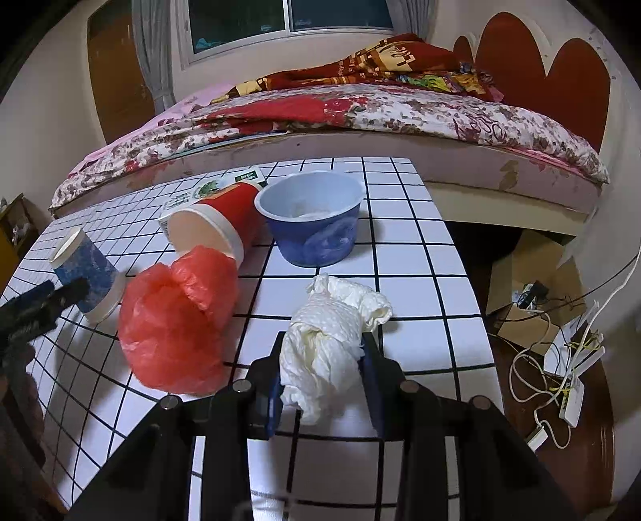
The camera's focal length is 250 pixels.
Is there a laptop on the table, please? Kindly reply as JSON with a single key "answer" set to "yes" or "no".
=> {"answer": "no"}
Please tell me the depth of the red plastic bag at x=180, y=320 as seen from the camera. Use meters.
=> about 0.112 metres
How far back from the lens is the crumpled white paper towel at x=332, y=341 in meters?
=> about 0.102 metres
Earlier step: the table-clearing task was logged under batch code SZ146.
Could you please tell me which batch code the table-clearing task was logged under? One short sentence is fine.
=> The task was logged under batch code SZ146.
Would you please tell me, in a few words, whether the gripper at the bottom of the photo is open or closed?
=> It is open
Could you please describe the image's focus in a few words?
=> Mostly sharp and clear
